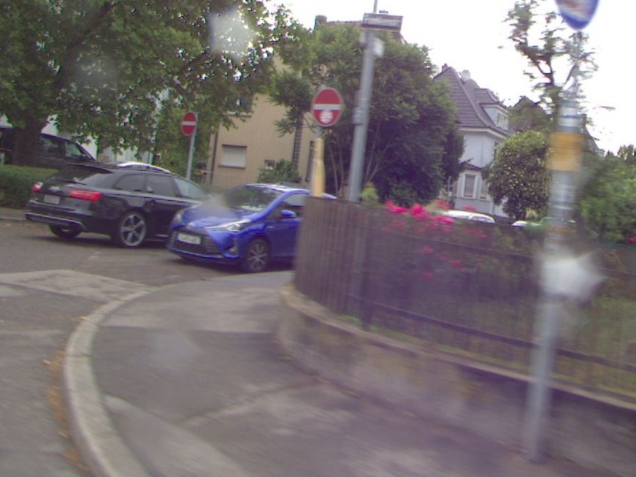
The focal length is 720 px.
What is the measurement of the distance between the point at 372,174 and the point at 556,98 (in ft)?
76.6

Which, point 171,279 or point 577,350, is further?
point 171,279

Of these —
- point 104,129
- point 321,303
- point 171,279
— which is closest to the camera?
point 321,303

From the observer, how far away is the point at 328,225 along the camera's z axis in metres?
5.60

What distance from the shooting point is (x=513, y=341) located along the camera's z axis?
676 cm

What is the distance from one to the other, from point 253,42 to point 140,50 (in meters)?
6.12

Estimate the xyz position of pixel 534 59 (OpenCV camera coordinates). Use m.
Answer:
(3.50, -2.79, 11.18)

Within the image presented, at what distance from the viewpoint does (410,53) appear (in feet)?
100

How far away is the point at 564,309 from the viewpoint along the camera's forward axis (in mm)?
4019

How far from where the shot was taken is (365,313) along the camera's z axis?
5012 millimetres

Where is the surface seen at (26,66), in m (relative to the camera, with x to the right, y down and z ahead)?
(-7.47, -4.36, 20.19)

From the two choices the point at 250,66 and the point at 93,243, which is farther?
the point at 250,66

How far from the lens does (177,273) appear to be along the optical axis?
463 inches

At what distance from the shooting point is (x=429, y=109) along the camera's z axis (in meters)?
30.0

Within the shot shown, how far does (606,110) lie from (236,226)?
616 centimetres

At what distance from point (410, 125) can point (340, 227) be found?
80.2 feet

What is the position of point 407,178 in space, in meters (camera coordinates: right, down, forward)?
(4.26, -2.69, 33.58)

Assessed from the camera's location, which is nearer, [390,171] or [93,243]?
[93,243]

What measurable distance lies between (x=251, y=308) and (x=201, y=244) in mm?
4486

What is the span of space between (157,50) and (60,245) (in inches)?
367

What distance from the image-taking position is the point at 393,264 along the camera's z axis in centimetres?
487

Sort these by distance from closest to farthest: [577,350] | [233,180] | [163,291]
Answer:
[577,350]
[163,291]
[233,180]

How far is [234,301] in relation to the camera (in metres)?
8.26
